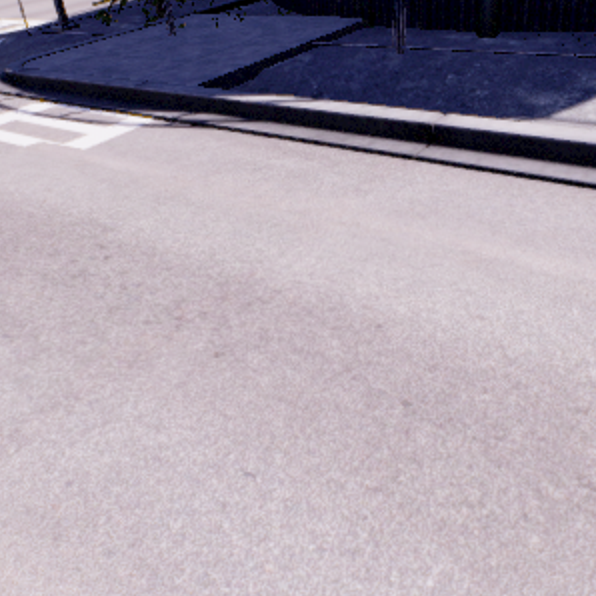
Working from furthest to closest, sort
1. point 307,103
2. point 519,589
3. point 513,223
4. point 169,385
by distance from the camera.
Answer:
point 307,103 > point 513,223 > point 169,385 > point 519,589

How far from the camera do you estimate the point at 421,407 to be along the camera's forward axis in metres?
3.68

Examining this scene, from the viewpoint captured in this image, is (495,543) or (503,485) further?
(503,485)

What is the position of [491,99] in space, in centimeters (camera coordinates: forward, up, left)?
(853, 272, -261)

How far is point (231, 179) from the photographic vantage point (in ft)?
22.2

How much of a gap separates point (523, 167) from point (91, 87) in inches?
281

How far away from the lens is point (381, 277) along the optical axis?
485cm

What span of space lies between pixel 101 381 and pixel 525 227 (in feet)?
11.5

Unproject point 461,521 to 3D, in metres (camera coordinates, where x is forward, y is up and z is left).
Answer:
(3.05, -1.02, -0.75)

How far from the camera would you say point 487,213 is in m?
5.54

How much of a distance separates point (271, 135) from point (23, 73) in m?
6.07

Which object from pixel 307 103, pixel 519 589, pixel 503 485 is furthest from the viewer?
pixel 307 103

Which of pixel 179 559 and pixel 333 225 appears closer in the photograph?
pixel 179 559

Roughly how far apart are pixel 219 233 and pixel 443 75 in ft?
17.3

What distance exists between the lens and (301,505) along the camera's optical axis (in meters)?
3.21

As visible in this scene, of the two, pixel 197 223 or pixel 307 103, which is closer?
pixel 197 223

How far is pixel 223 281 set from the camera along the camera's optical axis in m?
5.03

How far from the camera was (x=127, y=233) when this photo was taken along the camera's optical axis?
5.92m

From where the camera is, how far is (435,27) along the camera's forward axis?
11.4 m

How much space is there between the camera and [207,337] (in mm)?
4438

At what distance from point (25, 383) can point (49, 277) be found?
4.61 ft

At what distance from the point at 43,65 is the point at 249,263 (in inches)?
347

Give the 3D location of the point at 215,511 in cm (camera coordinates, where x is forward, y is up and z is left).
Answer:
(323, -103, 41)
